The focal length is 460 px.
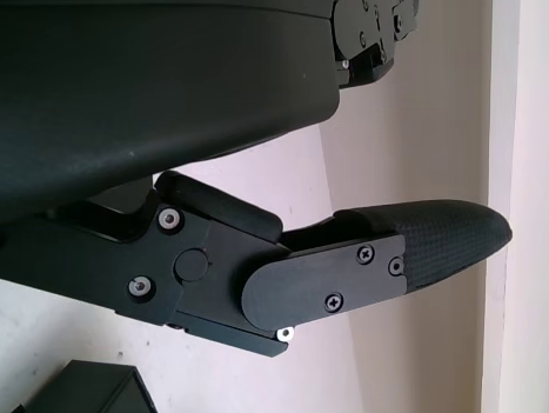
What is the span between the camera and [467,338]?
535 mm

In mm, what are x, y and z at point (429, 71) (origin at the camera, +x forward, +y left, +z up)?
(461, -158, 137)

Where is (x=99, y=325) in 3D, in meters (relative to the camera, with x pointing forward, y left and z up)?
(0.228, 0.085, -0.058)

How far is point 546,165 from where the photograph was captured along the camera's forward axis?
0.479 metres

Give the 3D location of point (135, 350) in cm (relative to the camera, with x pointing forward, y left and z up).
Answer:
(25.0, 7.4, -7.7)

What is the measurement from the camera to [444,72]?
0.457 m

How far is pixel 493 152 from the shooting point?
1.468 ft

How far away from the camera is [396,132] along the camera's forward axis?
1.628 ft

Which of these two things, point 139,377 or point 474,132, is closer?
point 139,377

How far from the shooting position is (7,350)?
183mm

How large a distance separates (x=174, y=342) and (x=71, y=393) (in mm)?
95

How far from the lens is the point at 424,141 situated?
0.491m

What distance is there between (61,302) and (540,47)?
1.537 feet

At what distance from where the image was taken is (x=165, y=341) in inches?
10.78

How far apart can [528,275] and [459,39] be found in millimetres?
291

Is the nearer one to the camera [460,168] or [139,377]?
[139,377]

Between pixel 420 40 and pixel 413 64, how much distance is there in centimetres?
2.3

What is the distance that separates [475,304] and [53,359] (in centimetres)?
44.5

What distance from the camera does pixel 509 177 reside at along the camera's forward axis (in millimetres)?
454

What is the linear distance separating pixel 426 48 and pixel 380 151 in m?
0.116

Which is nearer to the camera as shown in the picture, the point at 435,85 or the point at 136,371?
the point at 136,371
